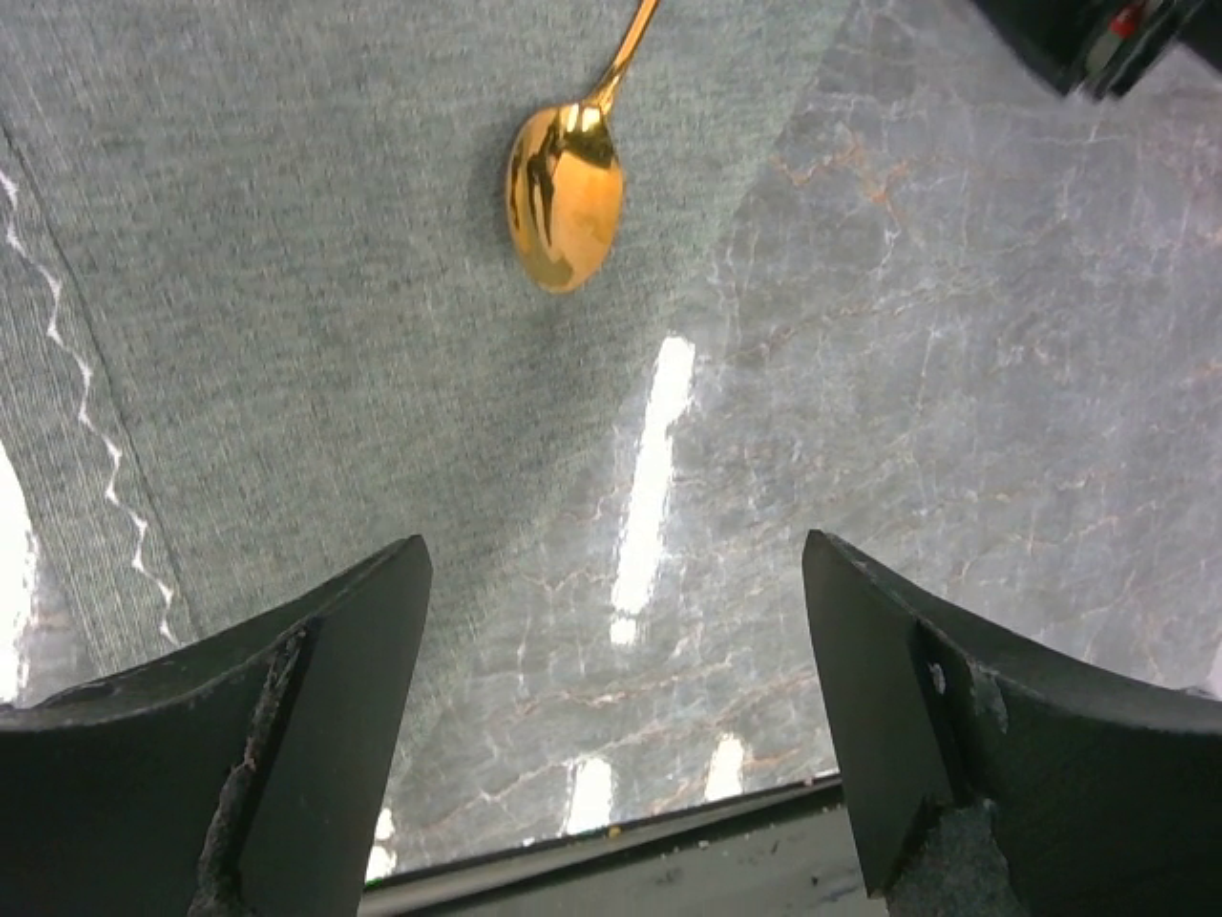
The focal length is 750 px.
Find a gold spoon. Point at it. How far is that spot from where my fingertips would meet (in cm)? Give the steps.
Where the fingertips would meet: pixel (613, 555), depth ≈ 14.9 cm
Gold spoon: pixel (562, 176), depth ≈ 22.2 cm
Ahead = object depth - fingertip depth = 22.2 - 14.9 = 7.3 cm
Right of the fingertips ≈ -1.6 cm
Down from the fingertips ≈ -10.3 cm
Total distance = √(ahead² + right² + down²) = √(7.3² + (-1.6)² + (-10.3)²) = 12.7 cm
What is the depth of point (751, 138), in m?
0.283
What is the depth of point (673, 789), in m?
0.352
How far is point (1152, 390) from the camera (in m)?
0.515
